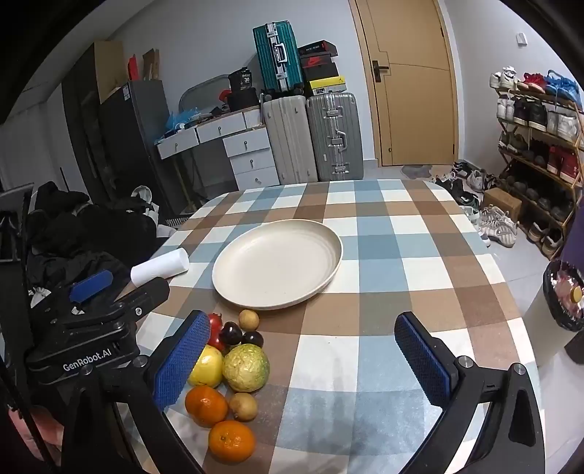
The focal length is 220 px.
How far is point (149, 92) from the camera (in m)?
1.300
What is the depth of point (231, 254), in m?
0.370
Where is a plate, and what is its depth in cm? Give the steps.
Position in the image: (278, 264)
Endpoints: (216, 289), (340, 239)
Apparent size = √((340 - 216)² + (289 - 239)²) = 134 px
Actual size ≈ 19.6 cm
Distance from the camera = focal length × actual size / apparent size = 220 × 19.6 / 134 = 32.2 cm
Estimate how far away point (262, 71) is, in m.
1.186
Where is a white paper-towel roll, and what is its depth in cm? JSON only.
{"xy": [171, 264], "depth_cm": 35.7}
